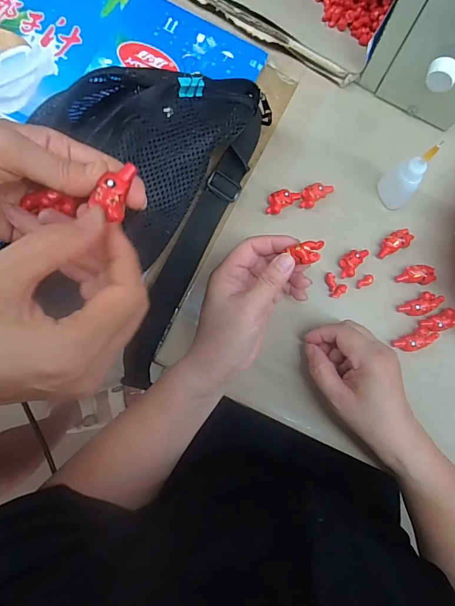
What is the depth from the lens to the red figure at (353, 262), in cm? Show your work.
Opposite edges: (360, 250), (341, 278)
Physical span across the view ≈ 3.3 cm
Span in pixels = √((360 - 341)² + (278 - 250)²) = 34 px
Focal length ≈ 380 px
Distance = focal length · physical span / span in pixels = 380 · 3.3 / 34 = 36.9 cm
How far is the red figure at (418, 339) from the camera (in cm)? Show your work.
Opposite edges: (398, 349), (436, 331)
Physical span across the view ≈ 4.0 cm
Span in pixels = √((436 - 398)² + (349 - 331)²) = 42 px
Distance = focal length · physical span / span in pixels = 380 · 4.0 / 42 = 36.2 cm
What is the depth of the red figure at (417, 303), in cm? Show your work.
Opposite edges: (396, 309), (444, 299)
Physical span across the view ≈ 4.7 cm
Span in pixels = √((444 - 396)² + (309 - 299)²) = 49 px
Distance = focal length · physical span / span in pixels = 380 · 4.7 / 49 = 36.4 cm
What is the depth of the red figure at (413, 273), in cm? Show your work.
Opposite edges: (395, 276), (435, 280)
Physical span across the view ≈ 3.9 cm
Span in pixels = √((435 - 395)² + (280 - 276)²) = 40 px
Distance = focal length · physical span / span in pixels = 380 · 3.9 / 40 = 37.0 cm
